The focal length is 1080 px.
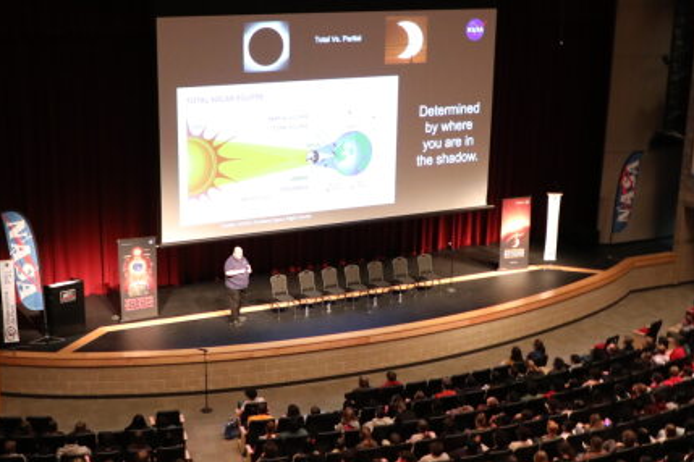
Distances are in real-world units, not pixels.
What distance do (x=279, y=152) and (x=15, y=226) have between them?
455cm

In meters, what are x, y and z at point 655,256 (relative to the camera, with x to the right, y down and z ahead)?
(5.97, 0.50, 21.01)

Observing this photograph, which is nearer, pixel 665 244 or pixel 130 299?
pixel 130 299

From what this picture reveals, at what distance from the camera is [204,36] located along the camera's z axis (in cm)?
1707

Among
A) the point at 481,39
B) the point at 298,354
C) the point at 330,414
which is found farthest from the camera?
the point at 481,39

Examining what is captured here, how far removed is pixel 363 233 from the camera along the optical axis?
20113 millimetres

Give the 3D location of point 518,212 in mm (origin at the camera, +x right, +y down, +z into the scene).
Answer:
(3089, -328, 19569)

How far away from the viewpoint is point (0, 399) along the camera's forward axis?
595 inches

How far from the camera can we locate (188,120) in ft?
56.4

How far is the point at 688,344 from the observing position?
667 inches

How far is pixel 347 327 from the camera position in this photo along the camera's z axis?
55.9 feet

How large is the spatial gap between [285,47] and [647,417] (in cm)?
840

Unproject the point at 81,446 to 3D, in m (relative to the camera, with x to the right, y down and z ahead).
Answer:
(-3.06, 2.49, 12.28)

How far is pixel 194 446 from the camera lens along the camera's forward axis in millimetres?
13869

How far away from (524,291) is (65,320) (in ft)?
25.8

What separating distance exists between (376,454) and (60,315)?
630cm

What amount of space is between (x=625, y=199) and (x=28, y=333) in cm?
1191

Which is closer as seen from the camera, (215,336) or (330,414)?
(330,414)

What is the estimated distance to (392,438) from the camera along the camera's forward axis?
1226 cm

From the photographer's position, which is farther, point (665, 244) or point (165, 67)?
point (665, 244)

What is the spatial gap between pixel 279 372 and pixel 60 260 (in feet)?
14.2

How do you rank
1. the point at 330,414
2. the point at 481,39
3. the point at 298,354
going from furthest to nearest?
the point at 481,39, the point at 298,354, the point at 330,414

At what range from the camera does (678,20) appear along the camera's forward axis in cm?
2187
